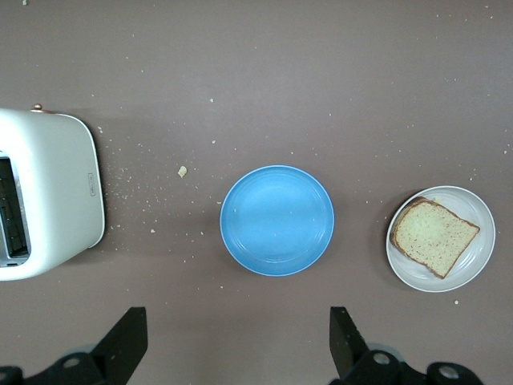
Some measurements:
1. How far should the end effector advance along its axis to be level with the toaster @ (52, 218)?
24 centimeters
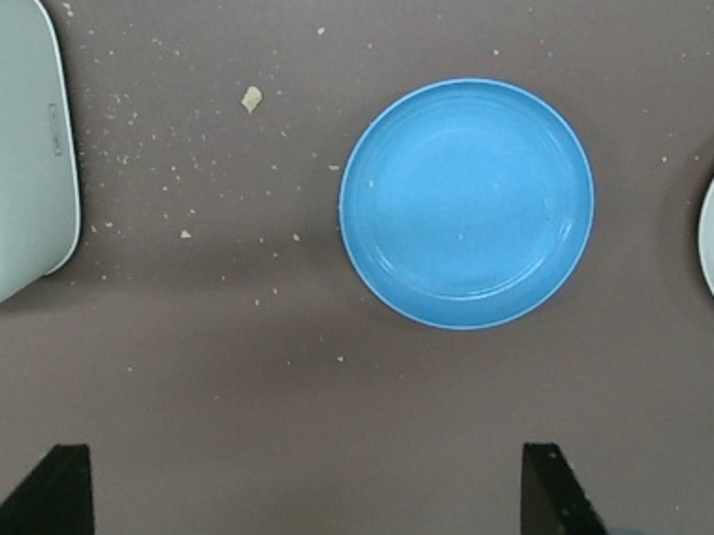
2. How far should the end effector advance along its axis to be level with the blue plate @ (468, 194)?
42 centimeters
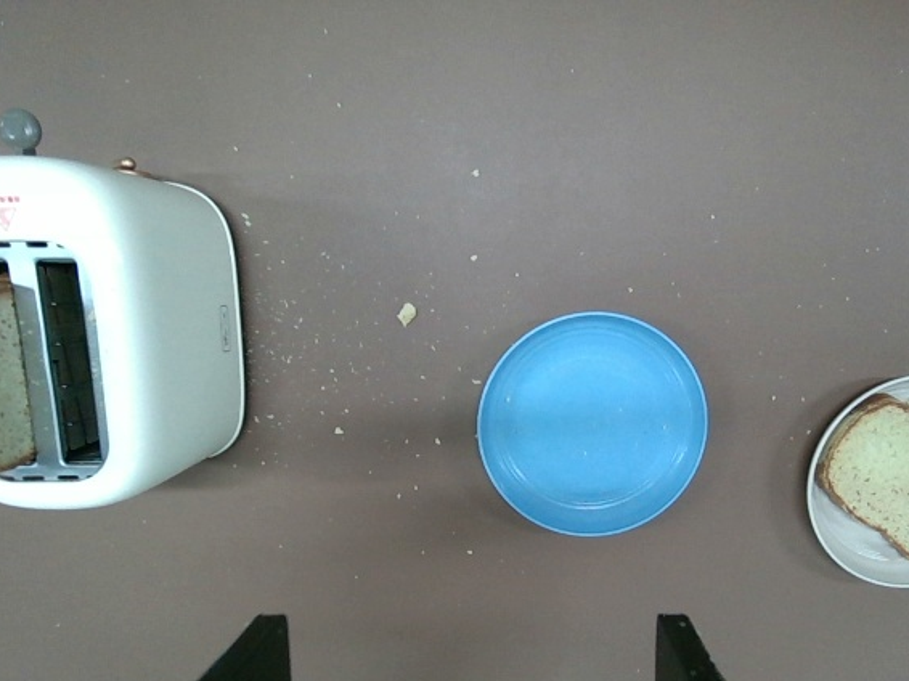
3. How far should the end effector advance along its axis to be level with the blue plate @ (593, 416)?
39 centimeters
